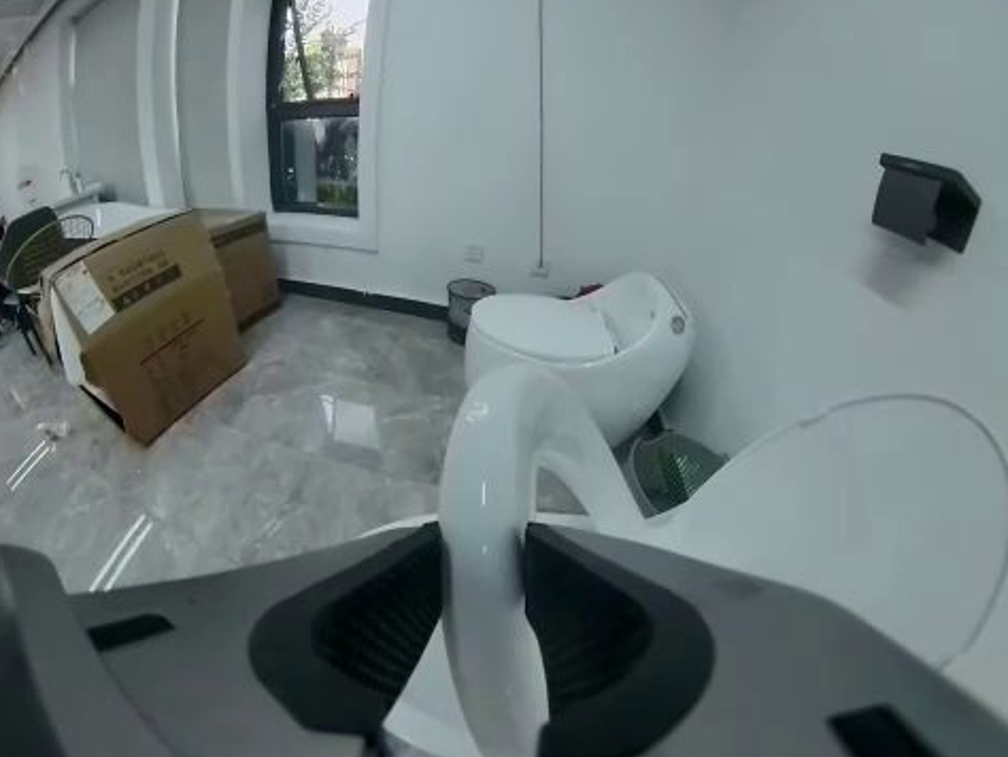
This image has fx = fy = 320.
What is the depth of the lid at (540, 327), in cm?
95.5
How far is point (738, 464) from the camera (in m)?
0.353
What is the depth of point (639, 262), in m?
1.427
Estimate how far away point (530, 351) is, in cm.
84.4
